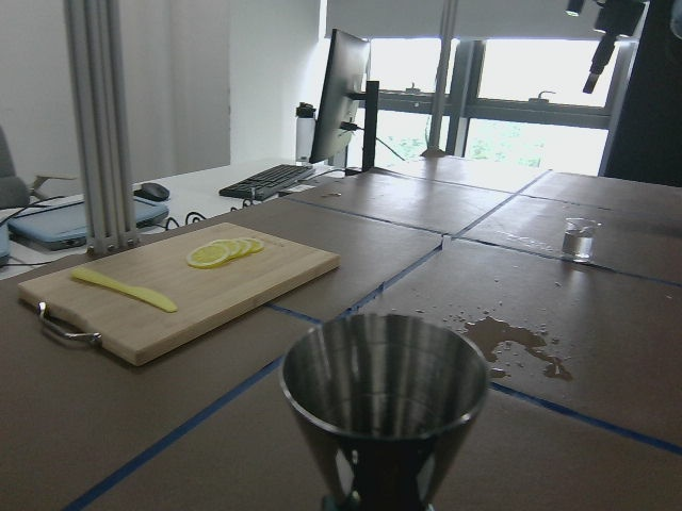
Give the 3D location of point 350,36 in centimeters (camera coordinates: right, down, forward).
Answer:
(2.2, -57.1, 127.5)

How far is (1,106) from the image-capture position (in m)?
2.275

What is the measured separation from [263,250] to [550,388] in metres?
0.422

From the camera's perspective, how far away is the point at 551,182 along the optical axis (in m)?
1.336

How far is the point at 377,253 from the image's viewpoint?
776mm

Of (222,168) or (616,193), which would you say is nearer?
(616,193)

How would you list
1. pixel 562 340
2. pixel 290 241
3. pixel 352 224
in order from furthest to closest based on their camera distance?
pixel 352 224
pixel 290 241
pixel 562 340

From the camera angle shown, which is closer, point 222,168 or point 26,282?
point 26,282

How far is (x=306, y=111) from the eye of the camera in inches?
70.50

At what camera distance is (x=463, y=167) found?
1488mm

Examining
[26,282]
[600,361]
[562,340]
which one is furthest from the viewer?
[26,282]

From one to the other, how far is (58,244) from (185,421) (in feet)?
2.497

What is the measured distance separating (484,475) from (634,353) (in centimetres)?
27.2

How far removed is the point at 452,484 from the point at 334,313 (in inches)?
10.57

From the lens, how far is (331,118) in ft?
4.254

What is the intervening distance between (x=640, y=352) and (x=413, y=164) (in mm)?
1039

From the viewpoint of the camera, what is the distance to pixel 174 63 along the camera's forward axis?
2.641 m

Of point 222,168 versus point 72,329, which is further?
point 222,168

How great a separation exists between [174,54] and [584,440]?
9.068 feet

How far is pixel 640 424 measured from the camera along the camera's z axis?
1.375 ft

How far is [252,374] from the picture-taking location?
1.531 ft

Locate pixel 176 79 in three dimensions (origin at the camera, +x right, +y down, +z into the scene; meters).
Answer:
(-0.891, -0.967, 2.670)

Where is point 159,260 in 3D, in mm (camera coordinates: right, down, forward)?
(-245, 3, 667)
